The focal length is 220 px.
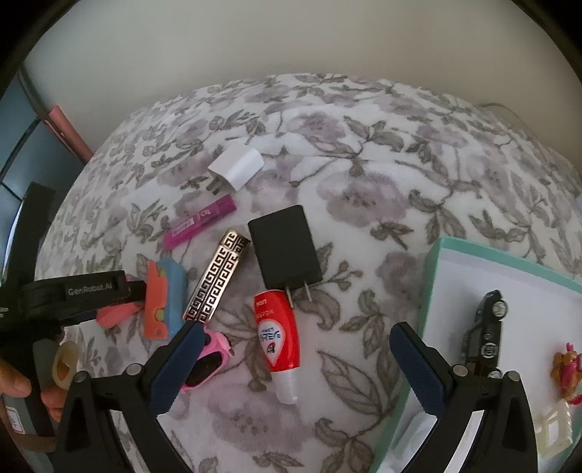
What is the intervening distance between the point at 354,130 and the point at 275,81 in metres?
0.227

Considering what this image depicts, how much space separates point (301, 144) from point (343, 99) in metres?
0.125

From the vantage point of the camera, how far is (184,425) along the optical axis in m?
0.130

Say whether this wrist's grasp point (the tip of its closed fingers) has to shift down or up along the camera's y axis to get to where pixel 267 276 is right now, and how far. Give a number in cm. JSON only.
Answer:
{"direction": "up", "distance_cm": 2.4}

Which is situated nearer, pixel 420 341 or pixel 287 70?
pixel 420 341

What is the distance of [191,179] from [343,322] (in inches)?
9.02

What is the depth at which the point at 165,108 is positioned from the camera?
0.397 m

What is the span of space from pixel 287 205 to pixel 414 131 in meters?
0.181

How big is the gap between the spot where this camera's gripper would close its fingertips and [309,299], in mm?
31

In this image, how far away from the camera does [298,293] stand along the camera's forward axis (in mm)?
163

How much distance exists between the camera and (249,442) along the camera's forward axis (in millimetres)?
121

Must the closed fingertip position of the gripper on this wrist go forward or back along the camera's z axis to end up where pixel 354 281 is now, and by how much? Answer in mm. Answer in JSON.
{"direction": "forward", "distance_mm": 28}

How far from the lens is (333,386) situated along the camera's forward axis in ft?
0.431

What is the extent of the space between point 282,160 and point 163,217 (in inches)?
5.82

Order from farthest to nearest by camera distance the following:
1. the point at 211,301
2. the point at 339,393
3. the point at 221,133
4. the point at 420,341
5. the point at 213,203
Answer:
the point at 221,133 > the point at 213,203 > the point at 211,301 > the point at 339,393 > the point at 420,341

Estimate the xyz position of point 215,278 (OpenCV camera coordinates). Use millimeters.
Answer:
(-60, 17, 161)

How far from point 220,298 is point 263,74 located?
44.9 cm

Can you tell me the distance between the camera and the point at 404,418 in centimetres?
10.9

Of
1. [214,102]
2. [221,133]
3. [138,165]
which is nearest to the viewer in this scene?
[221,133]

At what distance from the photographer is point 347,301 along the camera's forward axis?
0.502 ft

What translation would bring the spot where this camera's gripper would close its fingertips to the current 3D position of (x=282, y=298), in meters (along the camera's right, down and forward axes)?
(-0.009, -0.009, 0.014)

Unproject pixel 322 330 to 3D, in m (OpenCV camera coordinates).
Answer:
(0.019, 0.051, 0.149)

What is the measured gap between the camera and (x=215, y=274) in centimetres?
16.2

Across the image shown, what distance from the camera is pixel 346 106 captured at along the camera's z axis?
0.245 m

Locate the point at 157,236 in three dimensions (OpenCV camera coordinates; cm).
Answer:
(-15.2, -2.2, 21.4)

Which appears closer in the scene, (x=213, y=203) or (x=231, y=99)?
(x=213, y=203)

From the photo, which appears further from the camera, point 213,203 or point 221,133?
point 221,133
